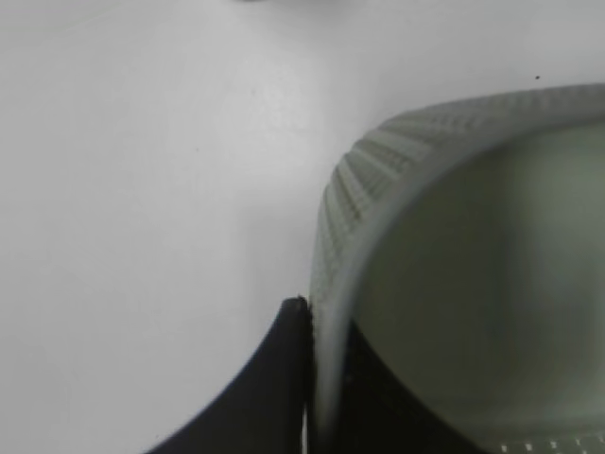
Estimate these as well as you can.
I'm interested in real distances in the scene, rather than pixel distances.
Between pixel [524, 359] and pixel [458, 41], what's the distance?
5.2 inches.

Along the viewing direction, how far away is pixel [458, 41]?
7.7 inches.

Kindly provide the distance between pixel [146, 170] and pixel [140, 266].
1.9 inches.

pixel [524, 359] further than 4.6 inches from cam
Yes.

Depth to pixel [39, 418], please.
9.8 inches.

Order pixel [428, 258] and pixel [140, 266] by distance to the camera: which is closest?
Pixel [428, 258].

